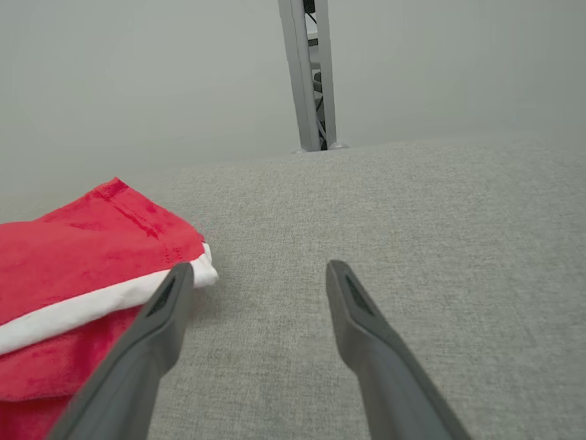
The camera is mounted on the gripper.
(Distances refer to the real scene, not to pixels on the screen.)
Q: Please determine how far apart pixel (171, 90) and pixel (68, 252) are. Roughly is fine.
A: About 0.50m
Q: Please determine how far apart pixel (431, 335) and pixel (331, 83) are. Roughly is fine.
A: About 0.51m
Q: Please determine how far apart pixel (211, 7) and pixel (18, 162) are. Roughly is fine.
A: About 0.56m
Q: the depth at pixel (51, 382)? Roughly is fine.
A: About 0.12m
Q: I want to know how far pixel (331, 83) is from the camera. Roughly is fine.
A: About 0.57m
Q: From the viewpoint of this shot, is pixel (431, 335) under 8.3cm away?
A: No
